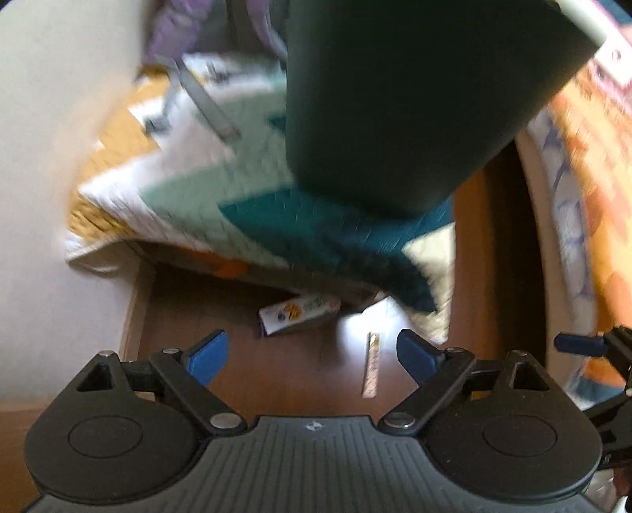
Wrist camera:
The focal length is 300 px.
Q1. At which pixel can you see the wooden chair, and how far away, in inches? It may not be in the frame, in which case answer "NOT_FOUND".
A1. NOT_FOUND

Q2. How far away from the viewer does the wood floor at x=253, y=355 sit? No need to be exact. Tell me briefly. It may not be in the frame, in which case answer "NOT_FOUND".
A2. Roughly 24 inches.

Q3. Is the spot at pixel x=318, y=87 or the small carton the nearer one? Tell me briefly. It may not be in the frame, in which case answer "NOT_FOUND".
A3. the spot at pixel x=318, y=87

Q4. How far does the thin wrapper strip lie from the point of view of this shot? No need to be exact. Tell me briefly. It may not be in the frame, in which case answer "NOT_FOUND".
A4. Roughly 26 inches from the viewpoint.

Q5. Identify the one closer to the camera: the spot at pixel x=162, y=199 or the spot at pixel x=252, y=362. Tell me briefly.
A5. Should be the spot at pixel x=162, y=199.

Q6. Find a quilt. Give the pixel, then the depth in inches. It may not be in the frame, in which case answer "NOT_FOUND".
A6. x=221, y=185, 12 inches

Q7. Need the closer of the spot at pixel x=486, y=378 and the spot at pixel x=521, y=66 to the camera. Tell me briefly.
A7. Should be the spot at pixel x=486, y=378.

